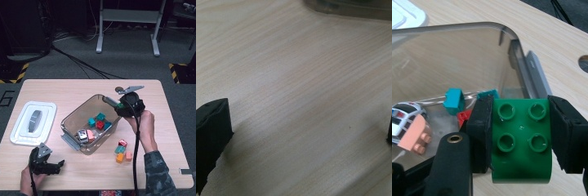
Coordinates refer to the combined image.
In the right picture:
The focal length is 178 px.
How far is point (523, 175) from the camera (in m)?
0.09
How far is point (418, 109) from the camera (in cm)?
25.9
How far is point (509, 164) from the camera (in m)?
0.09
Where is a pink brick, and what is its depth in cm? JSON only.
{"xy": [416, 137], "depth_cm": 23.3}
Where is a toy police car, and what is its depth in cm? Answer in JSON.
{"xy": [398, 118], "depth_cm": 23.5}
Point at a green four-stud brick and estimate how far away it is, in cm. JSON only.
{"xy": [520, 139], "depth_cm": 9.0}
